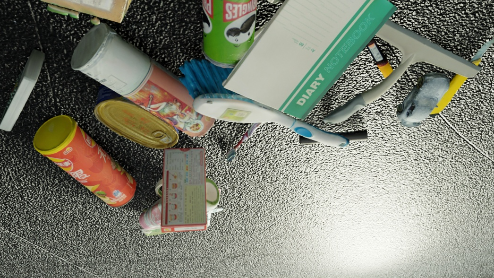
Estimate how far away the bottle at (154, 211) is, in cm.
90.0
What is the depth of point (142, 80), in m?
0.59
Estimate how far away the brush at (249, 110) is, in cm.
67.9
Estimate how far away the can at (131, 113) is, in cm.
69.1
